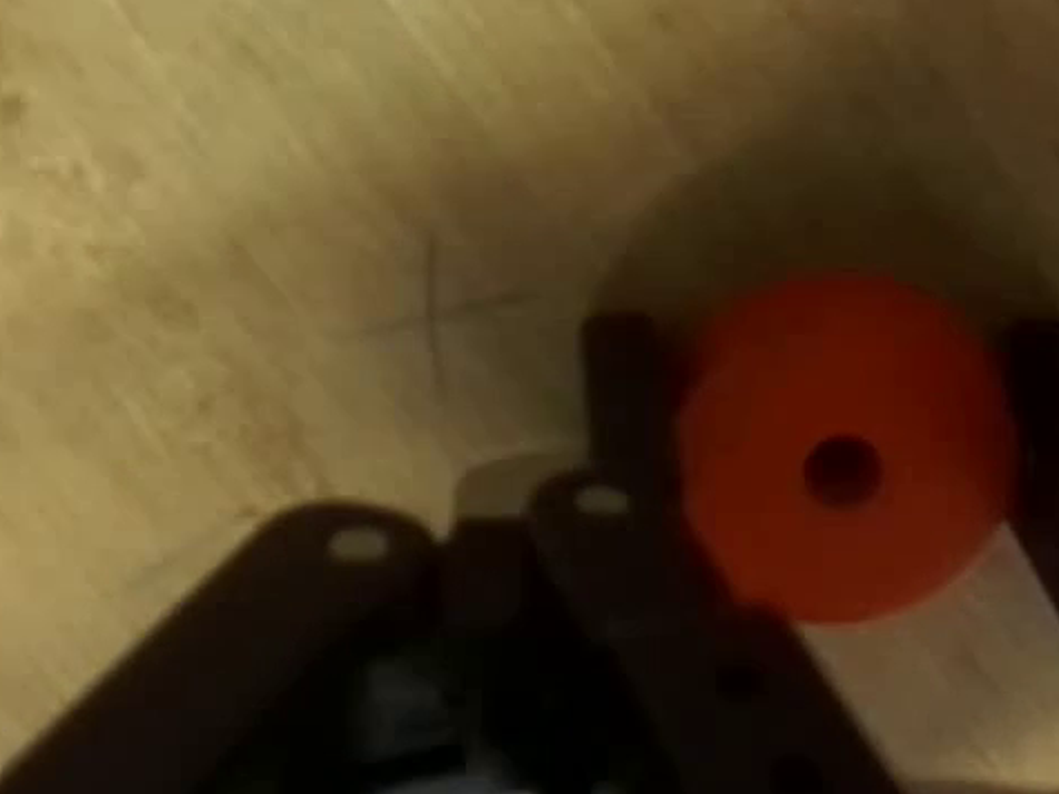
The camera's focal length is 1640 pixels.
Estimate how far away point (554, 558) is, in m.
0.12
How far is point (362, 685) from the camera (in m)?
0.11
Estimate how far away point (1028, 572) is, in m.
0.18
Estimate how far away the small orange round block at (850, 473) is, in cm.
16.0
